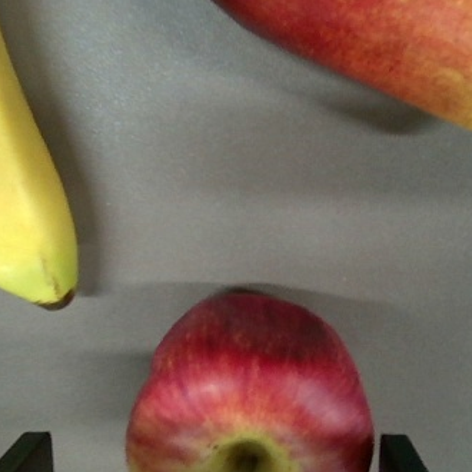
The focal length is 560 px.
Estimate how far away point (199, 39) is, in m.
0.173
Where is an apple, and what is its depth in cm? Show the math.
Location: (251, 434)
Opposite edges: (140, 395), (368, 471)
Span in the image = √((368 - 140)² + (471 - 395)²) = 240 px
Real span ≈ 6.3 cm
Distance from the camera = focal length × real span / span in the image = 560 × 6.3 / 240 = 14.7 cm
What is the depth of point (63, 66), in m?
0.176
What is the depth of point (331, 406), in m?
0.138
